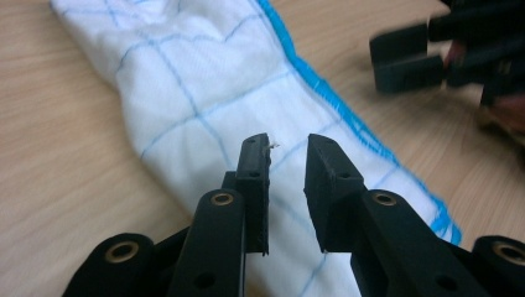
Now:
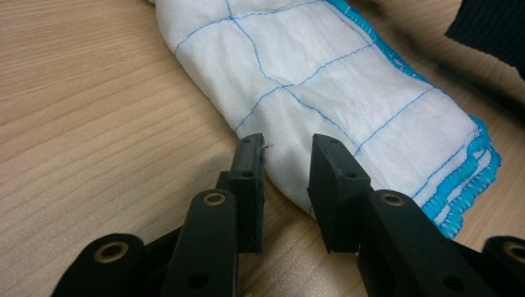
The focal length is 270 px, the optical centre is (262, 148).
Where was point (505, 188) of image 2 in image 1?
hidden
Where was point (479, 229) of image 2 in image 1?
out of view
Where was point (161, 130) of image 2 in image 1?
hidden
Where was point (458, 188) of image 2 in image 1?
hidden
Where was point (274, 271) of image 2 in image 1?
out of view
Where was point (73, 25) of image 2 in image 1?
[41, 125]
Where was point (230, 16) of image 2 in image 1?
[199, 109]
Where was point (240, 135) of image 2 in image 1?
hidden
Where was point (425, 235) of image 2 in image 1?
on the gripper
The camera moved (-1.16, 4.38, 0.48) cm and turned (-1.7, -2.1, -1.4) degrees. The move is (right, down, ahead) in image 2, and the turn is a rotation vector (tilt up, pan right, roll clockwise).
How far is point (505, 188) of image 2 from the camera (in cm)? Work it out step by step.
Same point in image 1: hidden, so can't triangulate
Estimated depth ≈ 15.5 cm
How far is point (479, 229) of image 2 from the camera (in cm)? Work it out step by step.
Same point in image 1: out of view, so can't triangulate
Estimated depth ≈ 13.6 cm
